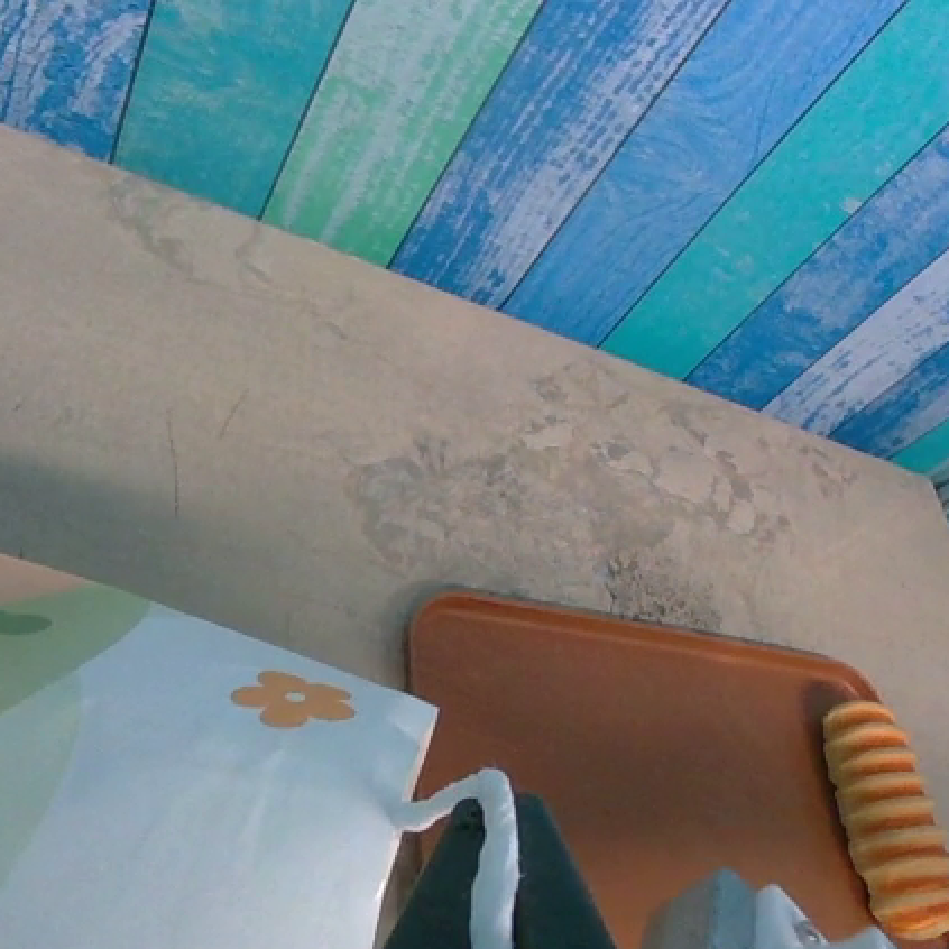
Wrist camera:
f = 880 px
1. Any idea how wide the ridged golden roll is? Use cm. A rough figure will do. Digits only.
6
2. What is the direct line distance between the ridged golden roll seen at (900, 853) and the brown tray seen at (665, 741)? Use cm. A rough figure will do. Digits only.
16
3. What's the z-distance of the ridged golden roll from the camera? Use cm. A rough figure will do. Digits only.
52
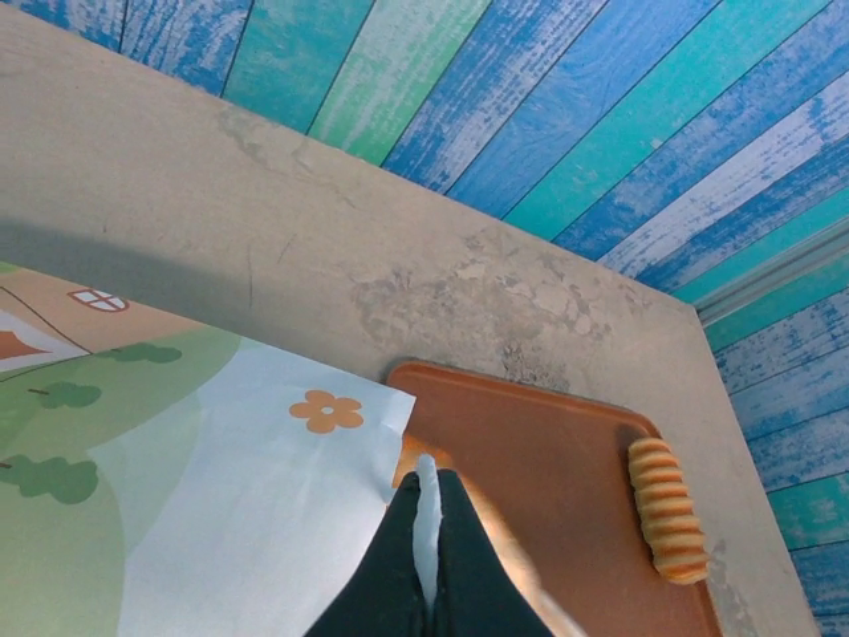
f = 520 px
4. What is the direct line distance between the ridged golden roll seen at (673, 534) and the brown tray seen at (544, 451)? Use cm. A rough figure will do. Digits only.
15
5. What's the z-distance of the brown tray from the camera? Use cm. A rough figure will do. Digits only.
52
